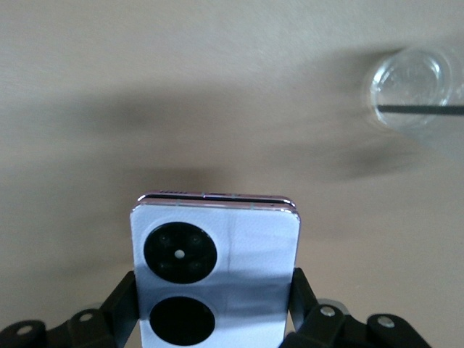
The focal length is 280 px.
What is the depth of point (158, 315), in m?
0.132
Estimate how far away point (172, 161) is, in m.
0.225
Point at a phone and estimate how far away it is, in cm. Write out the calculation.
Position in the image: (214, 254)
Edges: (134, 269), (293, 269)
Size in the image = 293 - 134 = 159 px
Physical size: about 7.2 cm
Distance = focal length * physical size / size in the image = 280 * 7.2 / 159 = 12.7 cm
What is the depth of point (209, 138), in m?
0.220
